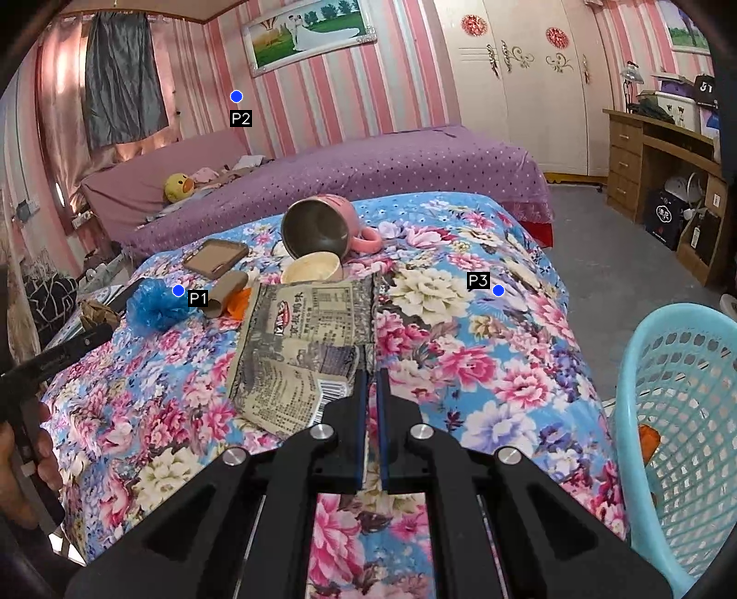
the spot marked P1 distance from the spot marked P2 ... 320 centimeters
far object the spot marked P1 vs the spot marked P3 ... the spot marked P1
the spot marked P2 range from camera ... 222 centimeters
